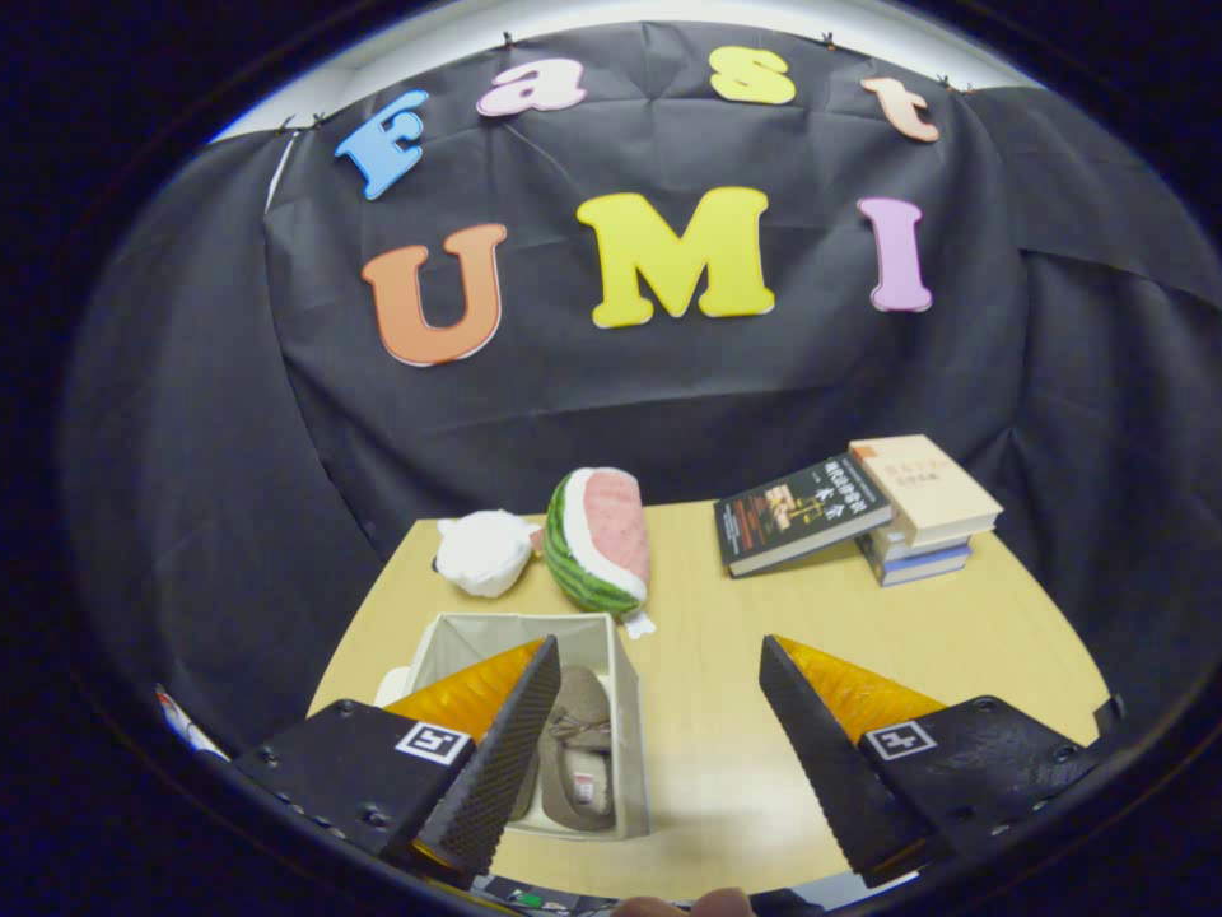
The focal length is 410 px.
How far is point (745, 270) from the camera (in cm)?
71.4
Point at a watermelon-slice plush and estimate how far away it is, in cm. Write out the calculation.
Pixel: (595, 539)
Opposite edges: (544, 543), (647, 543)
Size in the image = 647 - 544 = 103 px
Physical size ≈ 14.5 cm
Depth = focal length · physical size / size in the image = 410 · 14.5 / 103 = 57.7 cm
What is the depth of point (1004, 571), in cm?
50.7
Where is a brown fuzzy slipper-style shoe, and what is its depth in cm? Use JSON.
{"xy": [573, 749], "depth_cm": 32.8}
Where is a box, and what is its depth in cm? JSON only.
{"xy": [465, 638], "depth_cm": 38.3}
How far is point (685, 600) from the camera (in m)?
0.578
